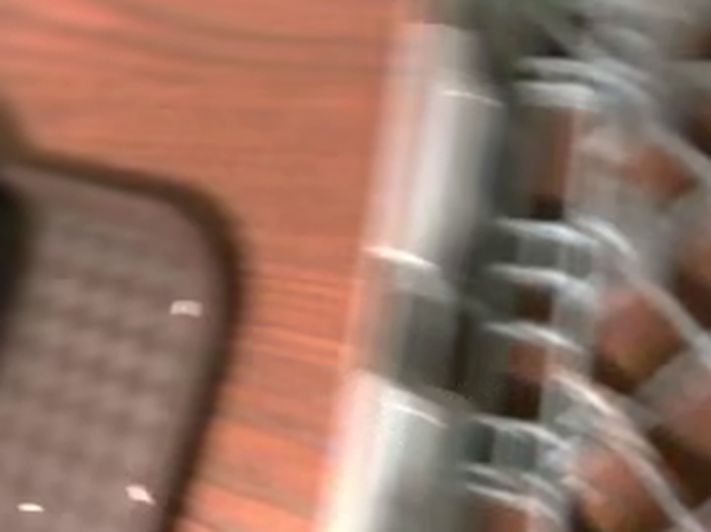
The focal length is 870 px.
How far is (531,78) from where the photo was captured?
305 mm

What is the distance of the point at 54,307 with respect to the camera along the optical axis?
361 millimetres

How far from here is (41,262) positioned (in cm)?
36.8

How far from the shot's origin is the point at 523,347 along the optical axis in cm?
29.1

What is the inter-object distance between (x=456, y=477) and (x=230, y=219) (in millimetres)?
140

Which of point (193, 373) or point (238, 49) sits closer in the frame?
point (193, 373)

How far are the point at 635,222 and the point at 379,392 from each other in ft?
0.411

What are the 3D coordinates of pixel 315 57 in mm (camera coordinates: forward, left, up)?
(353, 17, 86)

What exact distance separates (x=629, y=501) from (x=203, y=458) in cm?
15.3

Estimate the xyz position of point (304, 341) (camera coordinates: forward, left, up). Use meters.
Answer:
(0.328, 0.019, -0.029)

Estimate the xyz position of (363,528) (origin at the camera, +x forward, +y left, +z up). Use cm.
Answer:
(20.5, -0.2, -6.2)

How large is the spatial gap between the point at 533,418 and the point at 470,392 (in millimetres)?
24

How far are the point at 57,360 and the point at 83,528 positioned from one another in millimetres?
68

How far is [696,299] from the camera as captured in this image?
0.282 metres

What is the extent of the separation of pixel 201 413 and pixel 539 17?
7.56 inches

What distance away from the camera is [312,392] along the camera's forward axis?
0.322 meters

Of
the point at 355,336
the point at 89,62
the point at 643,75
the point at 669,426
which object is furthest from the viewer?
the point at 89,62

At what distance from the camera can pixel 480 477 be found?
0.924ft

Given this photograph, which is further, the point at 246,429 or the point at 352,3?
the point at 352,3

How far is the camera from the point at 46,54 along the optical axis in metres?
0.396

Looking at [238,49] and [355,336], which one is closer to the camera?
[355,336]

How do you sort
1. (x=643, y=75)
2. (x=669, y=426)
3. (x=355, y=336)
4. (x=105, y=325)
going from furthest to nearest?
(x=105, y=325) → (x=355, y=336) → (x=643, y=75) → (x=669, y=426)

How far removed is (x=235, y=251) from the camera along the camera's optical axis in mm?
344
